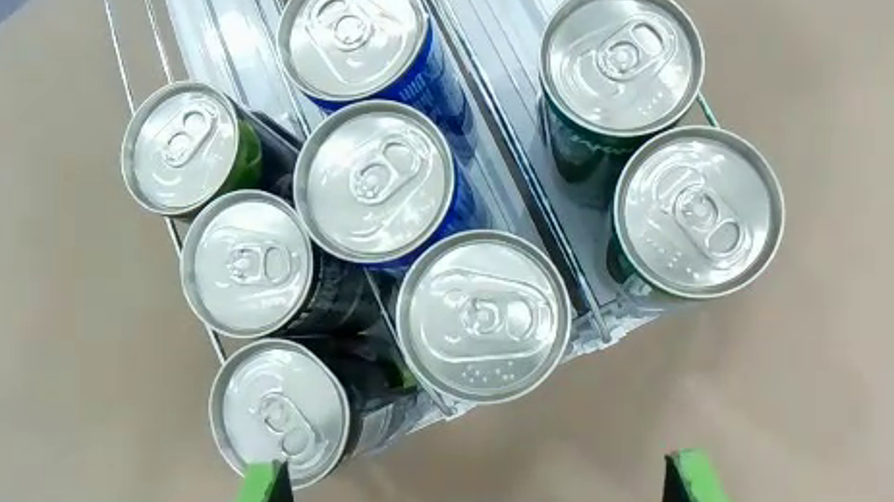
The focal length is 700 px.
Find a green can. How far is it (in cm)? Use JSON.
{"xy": [620, 45], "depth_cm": 20.8}
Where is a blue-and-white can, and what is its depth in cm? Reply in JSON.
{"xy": [381, 184], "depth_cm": 21.3}
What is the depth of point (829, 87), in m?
0.336
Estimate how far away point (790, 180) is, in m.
0.334
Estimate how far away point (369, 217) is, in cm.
21.2
